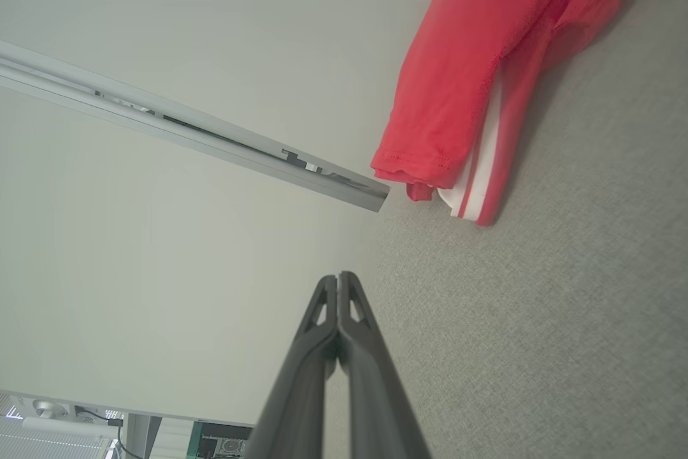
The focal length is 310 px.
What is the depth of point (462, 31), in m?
0.208
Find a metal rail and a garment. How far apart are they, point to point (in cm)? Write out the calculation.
Metal rail: pixel (151, 120), depth ≈ 59.5 cm
Garment: pixel (469, 96), depth ≈ 20.5 cm
Offset in the image plane ≈ 46.6 cm
Depth offset = 59.5 - 20.5 = 39.0 cm
Straight-line distance = √(offset in the image plane² + depth offset²) = √(46.6² + 39.0²) = 60.8 cm
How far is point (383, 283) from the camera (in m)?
0.322
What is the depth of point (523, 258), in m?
0.177
